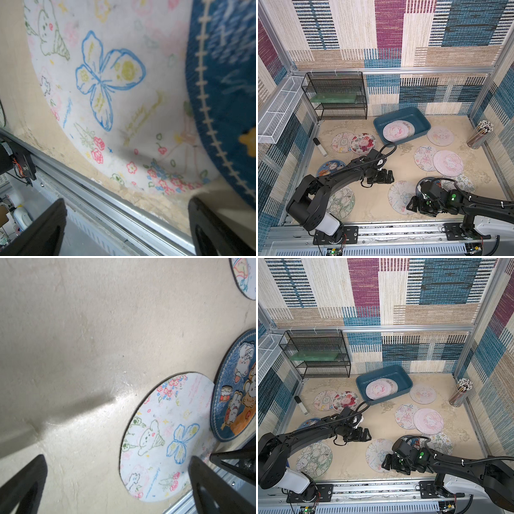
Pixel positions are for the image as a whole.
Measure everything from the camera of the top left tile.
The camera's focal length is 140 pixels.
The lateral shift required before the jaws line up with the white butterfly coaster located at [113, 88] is 1.0 centimeters left.
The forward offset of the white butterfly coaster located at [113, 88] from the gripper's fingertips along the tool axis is 3.7 centimeters.
